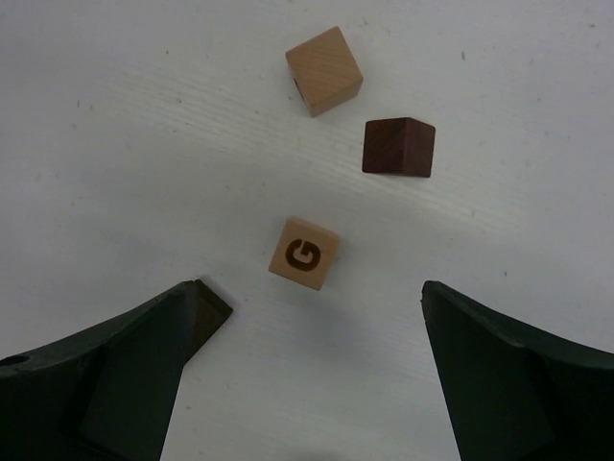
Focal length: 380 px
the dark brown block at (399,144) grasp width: 3.8 centimetres
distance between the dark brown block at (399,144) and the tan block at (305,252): 7.6 centimetres
